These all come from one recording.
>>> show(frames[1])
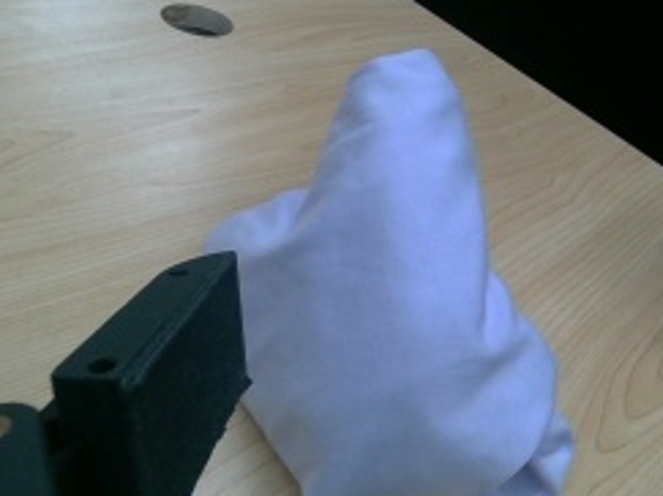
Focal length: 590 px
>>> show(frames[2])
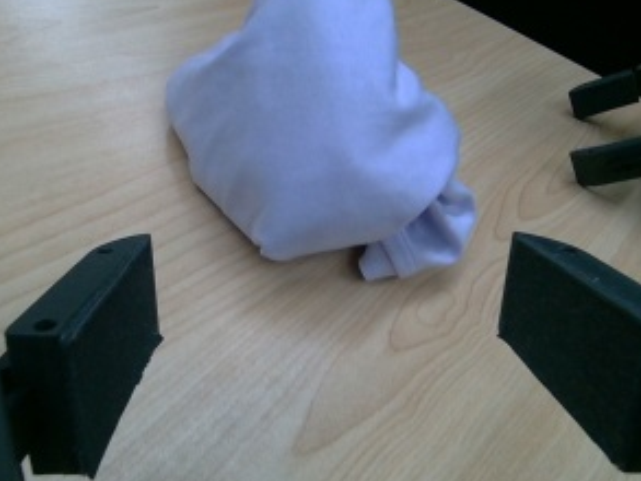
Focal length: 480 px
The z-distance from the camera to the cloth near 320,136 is 16 cm.
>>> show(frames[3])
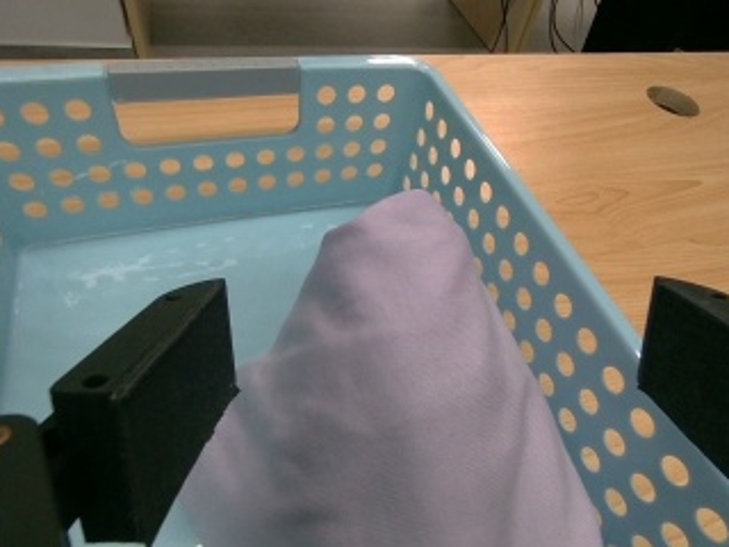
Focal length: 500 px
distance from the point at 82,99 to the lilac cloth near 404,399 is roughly 18 cm
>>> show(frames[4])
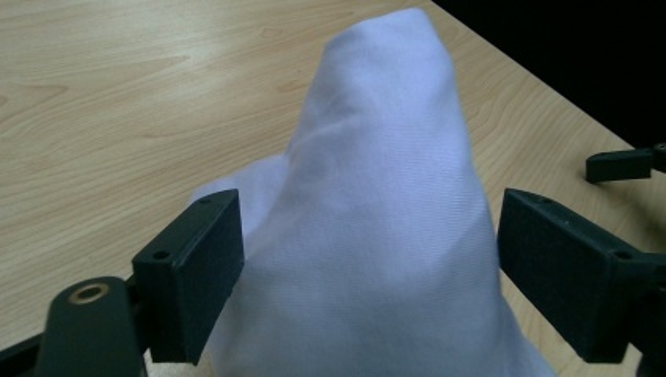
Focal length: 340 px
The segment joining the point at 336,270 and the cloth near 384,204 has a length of 2 cm.
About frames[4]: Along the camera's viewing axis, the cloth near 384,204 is 8 cm out.
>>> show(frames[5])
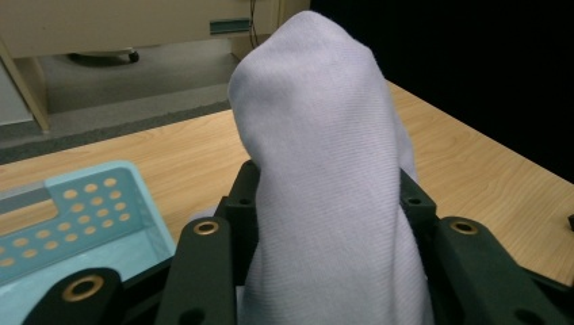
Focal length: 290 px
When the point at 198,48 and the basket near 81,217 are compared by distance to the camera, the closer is the basket near 81,217.
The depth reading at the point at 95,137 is 127 cm.
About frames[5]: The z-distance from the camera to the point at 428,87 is 99 cm.
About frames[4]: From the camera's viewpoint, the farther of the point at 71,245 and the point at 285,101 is the point at 285,101.
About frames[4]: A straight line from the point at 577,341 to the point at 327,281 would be 5 cm long.
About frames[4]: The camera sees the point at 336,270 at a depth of 7 cm.
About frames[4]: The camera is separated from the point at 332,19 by 31 cm.
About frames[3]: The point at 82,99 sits 20 cm from the camera.
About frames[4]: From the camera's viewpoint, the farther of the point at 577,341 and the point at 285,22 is the point at 285,22.
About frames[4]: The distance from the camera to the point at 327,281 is 7 cm.
